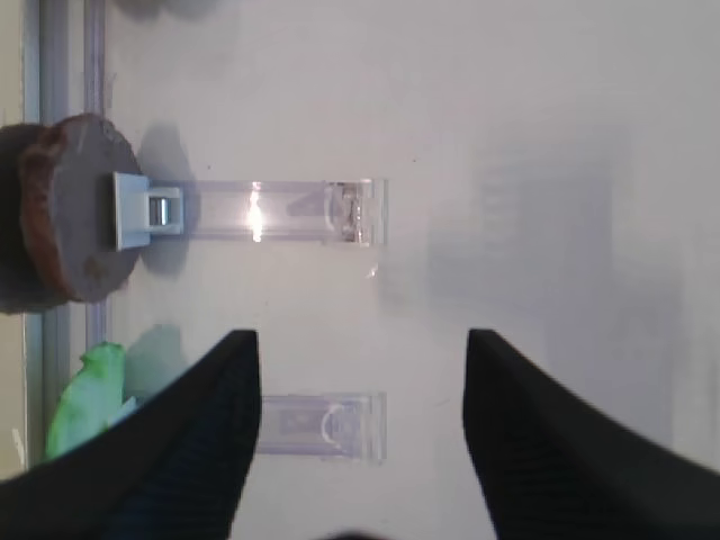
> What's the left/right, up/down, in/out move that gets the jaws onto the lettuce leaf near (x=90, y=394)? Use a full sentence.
For the tool tip to get to the lettuce leaf near (x=90, y=394), move it 0.129 metres to the left, 0.092 metres down and 0.118 metres forward.
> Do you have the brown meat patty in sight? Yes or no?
yes
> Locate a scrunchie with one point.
I can't spot any scrunchie.
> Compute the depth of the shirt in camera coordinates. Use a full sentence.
This photo doesn't show any shirt.
